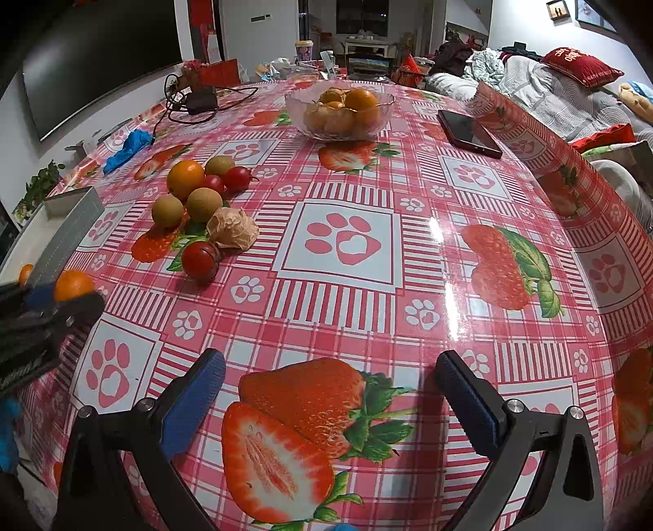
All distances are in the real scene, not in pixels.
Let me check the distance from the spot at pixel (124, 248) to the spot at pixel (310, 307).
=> approx. 17.1 cm
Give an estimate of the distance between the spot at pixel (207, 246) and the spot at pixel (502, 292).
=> approx. 18.3 cm
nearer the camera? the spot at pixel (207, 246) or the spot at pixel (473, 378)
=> the spot at pixel (473, 378)
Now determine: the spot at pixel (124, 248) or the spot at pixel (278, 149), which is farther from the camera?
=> the spot at pixel (278, 149)
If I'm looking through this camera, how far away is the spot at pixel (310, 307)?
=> approx. 13.0 cm
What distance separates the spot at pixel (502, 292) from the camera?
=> approx. 13.5 cm
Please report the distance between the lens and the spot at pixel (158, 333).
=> approx. 11.9 cm
